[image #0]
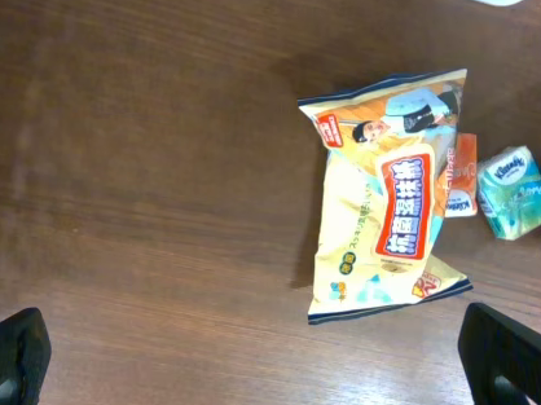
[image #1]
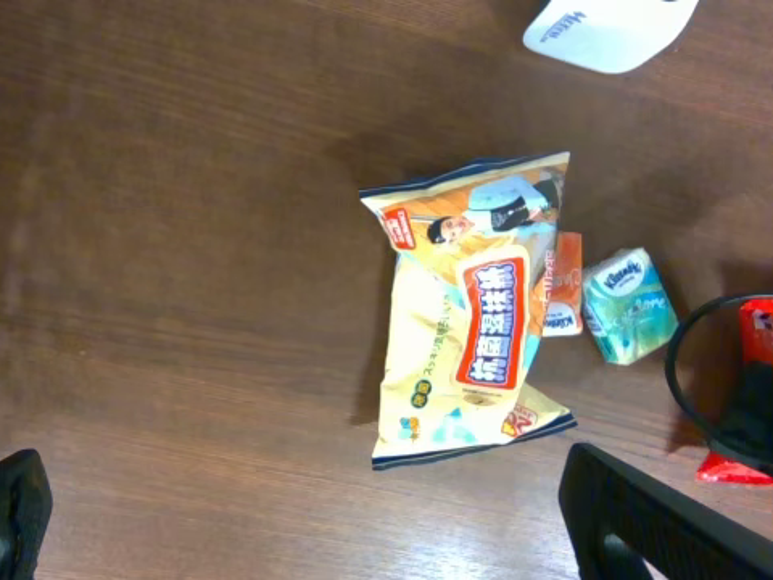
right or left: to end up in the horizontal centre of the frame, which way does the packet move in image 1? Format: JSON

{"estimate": "left"}

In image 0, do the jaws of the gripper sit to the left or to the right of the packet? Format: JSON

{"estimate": "left"}

